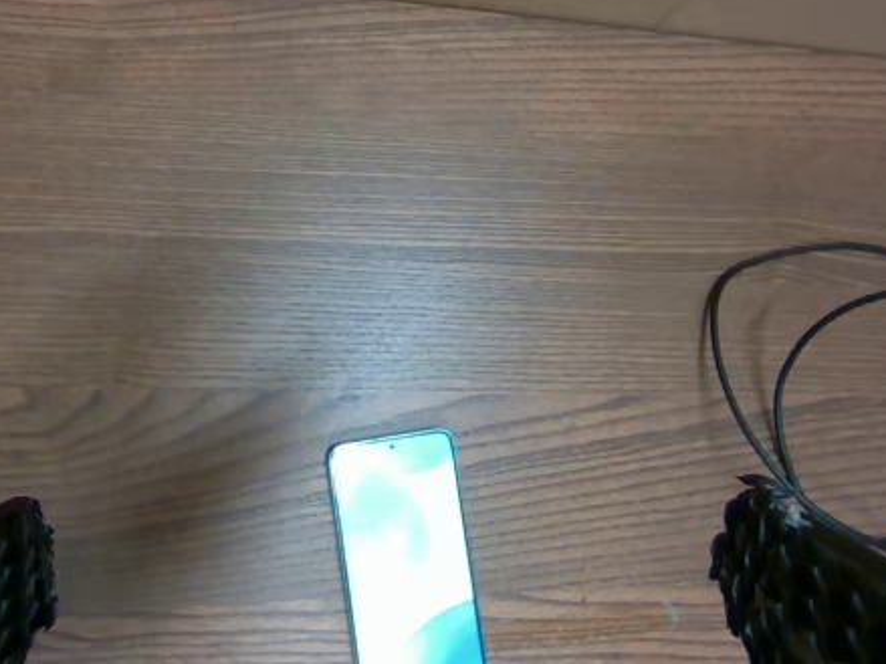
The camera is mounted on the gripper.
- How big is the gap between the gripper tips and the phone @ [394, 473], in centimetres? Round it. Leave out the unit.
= 30
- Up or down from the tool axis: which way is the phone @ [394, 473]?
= down
